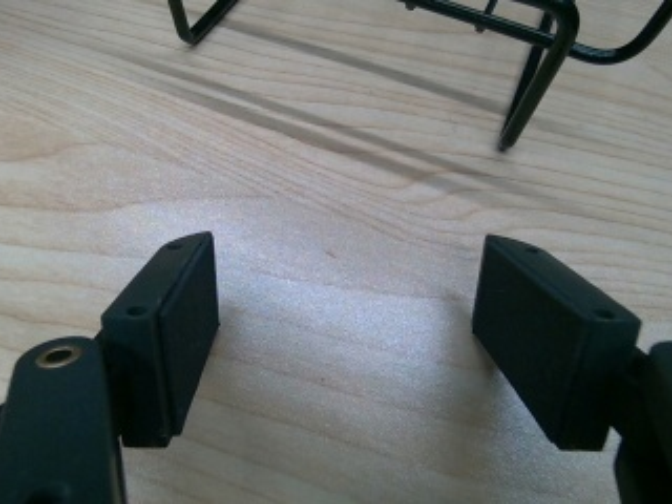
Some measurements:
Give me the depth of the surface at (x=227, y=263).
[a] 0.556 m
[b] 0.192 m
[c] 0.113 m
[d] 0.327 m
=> c
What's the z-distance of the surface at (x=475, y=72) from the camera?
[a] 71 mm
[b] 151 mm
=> b
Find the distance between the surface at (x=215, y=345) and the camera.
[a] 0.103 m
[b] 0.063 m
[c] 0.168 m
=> a
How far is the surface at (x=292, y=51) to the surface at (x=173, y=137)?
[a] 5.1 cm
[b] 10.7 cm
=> a
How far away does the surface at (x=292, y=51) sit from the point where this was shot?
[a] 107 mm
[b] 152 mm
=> b
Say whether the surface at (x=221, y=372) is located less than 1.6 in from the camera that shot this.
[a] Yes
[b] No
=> b
